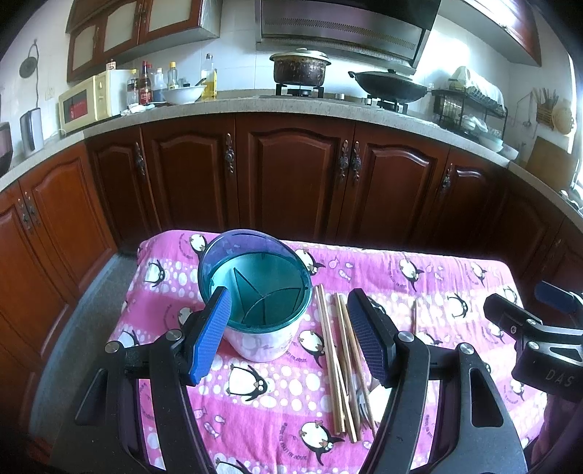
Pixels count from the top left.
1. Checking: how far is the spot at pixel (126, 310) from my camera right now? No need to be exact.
About 12 inches
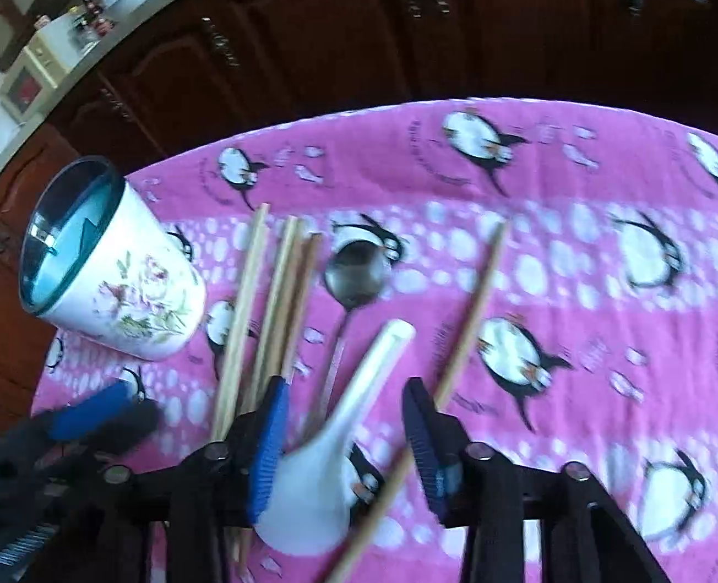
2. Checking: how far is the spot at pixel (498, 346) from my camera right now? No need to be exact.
About 7 inches
